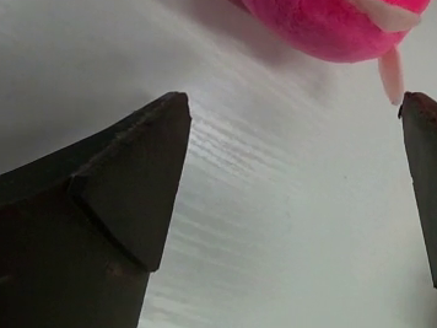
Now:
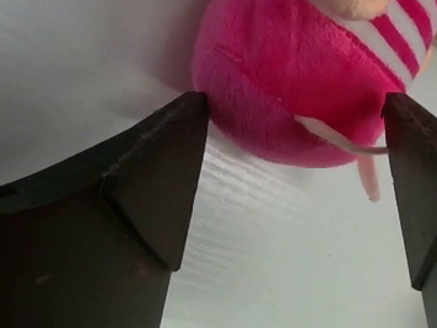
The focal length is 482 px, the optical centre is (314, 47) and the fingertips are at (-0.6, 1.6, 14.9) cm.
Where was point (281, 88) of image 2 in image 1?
out of view
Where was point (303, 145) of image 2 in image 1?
[335, 17]
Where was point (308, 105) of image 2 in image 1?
out of view
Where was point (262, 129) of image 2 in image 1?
out of view
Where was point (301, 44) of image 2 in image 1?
out of view
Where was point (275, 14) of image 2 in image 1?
out of view
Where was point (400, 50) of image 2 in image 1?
out of view
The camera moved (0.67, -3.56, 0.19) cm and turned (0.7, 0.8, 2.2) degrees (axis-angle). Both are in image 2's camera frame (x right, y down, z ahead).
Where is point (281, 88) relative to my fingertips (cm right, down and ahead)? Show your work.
In image 1: out of view, so can't triangulate
Depth by eye ≈ 13.6 cm
Right of the camera = (x − centre x) × depth / focal length = (281 − 314) × 13.6 / 482 = -0.9 cm
Down from the camera = (y − centre y) × depth / focal length = (88 − 47) × 13.6 / 482 = 1.2 cm
From the fingertips = (right, down, depth) − fingertips = (-0.9, 1.2, 13.6) − (-0.6, 1.6, 14.9) = (-0.3, -0.4, -1.3) cm
Between the fingers? maybe
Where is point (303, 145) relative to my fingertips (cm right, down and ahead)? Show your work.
In image 1: (335, 17)
Lens distortion: small
With the camera's turn undone = (335, 17) rotated by (-0.7, -0.8, -2.2) degrees = (327, 22)
Disparity in y = 22 − 145 = -123 px
Pixels from centre = 22 − 47 = -25 px
Depth = (focal length × move down − pixels from centre × move ahead) / disparity = (482 × (-3.56) − (-25) × 0.19) / (-123) = (-1715.92 − (-4.75)) / (-123) = -1711.17 / (-123) = 13.9 cm
Right of the camera = (x − centre x) × depth / focal length = (303 − 314) × 13.9 / 482 = -0.3 cm
Down from the camera = (y − centre y) × depth / focal length = (145 − 47) × 13.9 / 482 = 2.8 cm
From the fingertips = (right, down, depth) − fingertips = (-0.3, 2.8, 13.9) − (-0.6, 1.6, 14.9) = (0.3, 1.2, -1.0) cm
Between the fingers? yes
